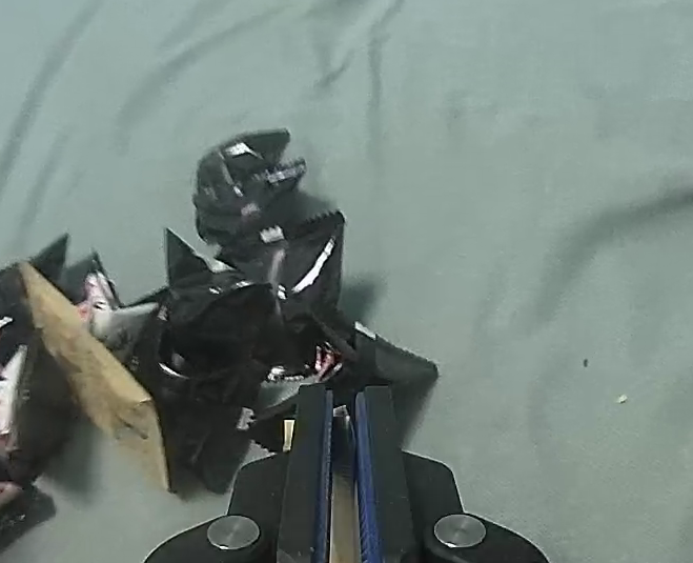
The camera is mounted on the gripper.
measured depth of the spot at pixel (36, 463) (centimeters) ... 27
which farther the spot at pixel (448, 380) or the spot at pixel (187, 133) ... spot at pixel (187, 133)
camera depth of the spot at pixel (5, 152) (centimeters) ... 40
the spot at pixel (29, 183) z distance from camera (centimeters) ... 38
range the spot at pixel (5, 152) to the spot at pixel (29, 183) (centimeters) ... 5
